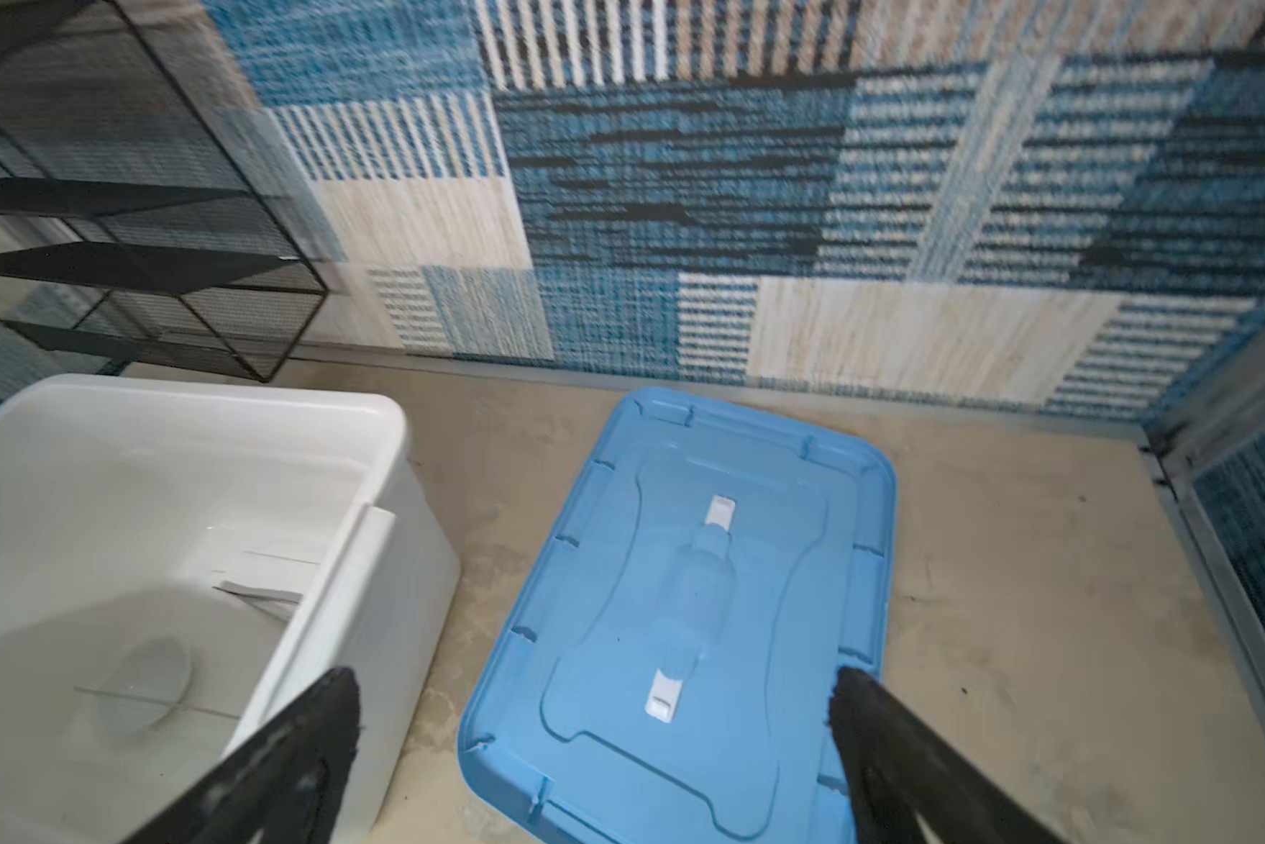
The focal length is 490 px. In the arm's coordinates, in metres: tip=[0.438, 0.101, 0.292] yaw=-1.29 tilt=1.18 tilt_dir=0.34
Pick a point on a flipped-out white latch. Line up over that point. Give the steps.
Flipped-out white latch: at (662, 699)
Spot straight below the gripper: (653, 817)
Offset right in the picture ≈ 0.011 m
Offset up in the picture ≈ 0.060 m
Picture right, in the arm's axes = (cos(yaw), sin(yaw)) = (cos(-1.29), sin(-1.29)) = (0.277, -0.961)
Picture up, in the arm's axes = (-sin(yaw), cos(yaw)) = (0.961, 0.277)
Move = offset right * picture right + offset up * picture up = 0.011 * (0.277, -0.961) + 0.060 * (0.961, 0.277) = (0.061, 0.006) m
Goal = tip + move = (0.438, 0.101) + (0.061, 0.006) = (0.499, 0.107) m
Distance to move = sqrt(0.061^2 + 0.006^2) = 0.061 m
Lined up to begin with (within 0.02 m)? 0.061 >= 0.02, so no
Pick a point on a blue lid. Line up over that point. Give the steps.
Blue lid: at (648, 742)
Spot straight below the gripper: (653, 817)
Offset right in the picture ≈ 0.000 m
Offset up in the picture ≈ 0.037 m
Picture right, in the arm's axes = (cos(yaw), sin(yaw)) = (cos(-1.29), sin(-1.29)) = (0.277, -0.961)
Picture up, in the arm's axes = (-sin(yaw), cos(yaw)) = (0.961, 0.277)
Move = offset right * picture right + offset up * picture up = 0.000 * (0.277, -0.961) + 0.037 * (0.961, 0.277) = (0.036, 0.010) m
Goal = tip + move = (0.438, 0.101) + (0.036, 0.010) = (0.474, 0.111) m
Distance to move = sqrt(0.036^2 + 0.010^2) = 0.037 m
Lined up to begin with (within 0.02 m)? 0.037 >= 0.02, so no
